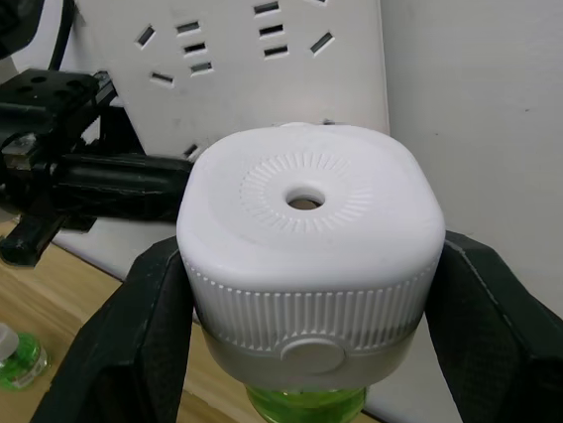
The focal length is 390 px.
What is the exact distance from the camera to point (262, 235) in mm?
76

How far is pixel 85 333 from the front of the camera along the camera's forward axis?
63 millimetres

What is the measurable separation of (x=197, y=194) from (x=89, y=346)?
0.038 meters

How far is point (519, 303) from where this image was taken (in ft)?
0.216

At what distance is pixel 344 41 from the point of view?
0.109 m

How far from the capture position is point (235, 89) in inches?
4.68

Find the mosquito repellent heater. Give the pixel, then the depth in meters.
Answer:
(309,231), 0.077 meters

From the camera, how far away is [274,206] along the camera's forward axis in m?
0.084

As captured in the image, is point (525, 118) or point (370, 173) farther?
point (525, 118)

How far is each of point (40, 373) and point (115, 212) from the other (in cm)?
31.2

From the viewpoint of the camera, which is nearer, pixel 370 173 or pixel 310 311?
pixel 310 311

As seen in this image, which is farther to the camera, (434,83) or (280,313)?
(434,83)

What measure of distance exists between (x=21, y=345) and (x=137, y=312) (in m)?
0.354

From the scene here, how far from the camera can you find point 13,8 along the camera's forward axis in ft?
0.375

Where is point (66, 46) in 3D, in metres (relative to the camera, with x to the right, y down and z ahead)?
(-0.139, -0.107, 0.241)

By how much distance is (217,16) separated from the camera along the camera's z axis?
0.346ft

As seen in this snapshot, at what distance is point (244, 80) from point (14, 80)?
3.53 inches

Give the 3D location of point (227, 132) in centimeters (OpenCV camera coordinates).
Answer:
(-1.8, -2.6, 12.7)
